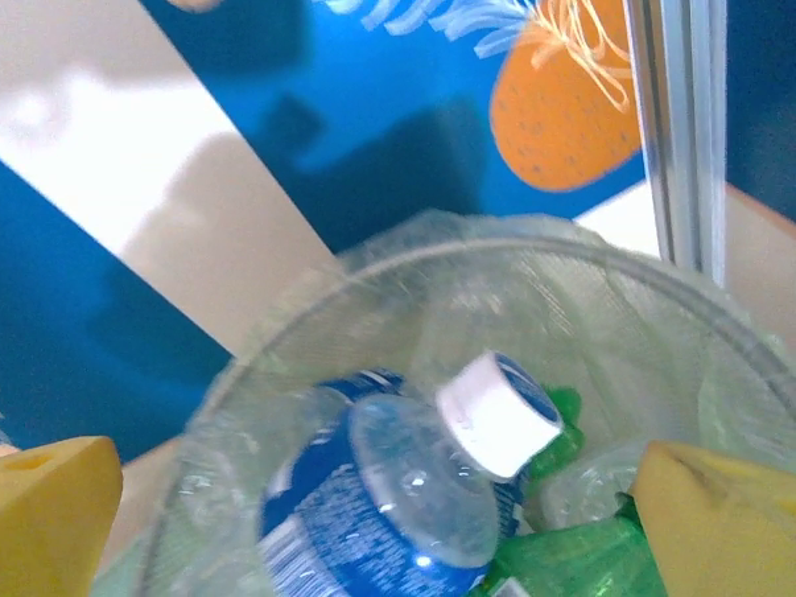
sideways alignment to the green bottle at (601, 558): Right by 0.07 m
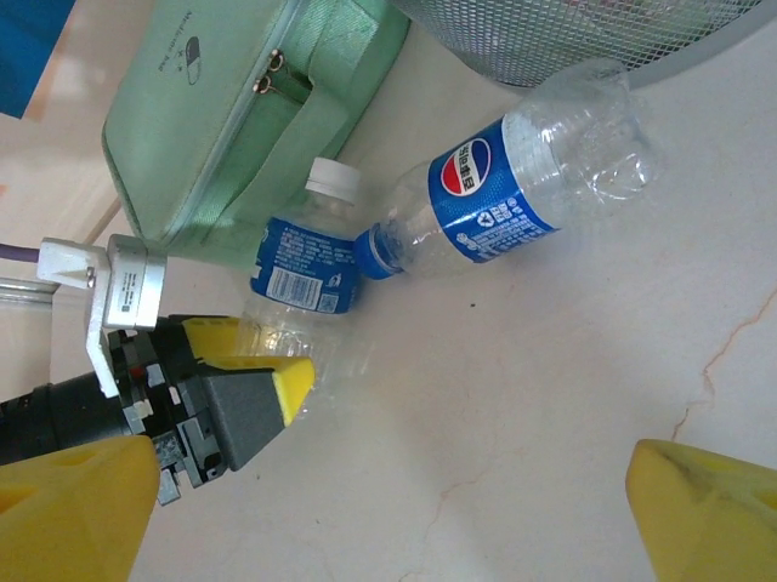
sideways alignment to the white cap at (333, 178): Left by 0.04 m
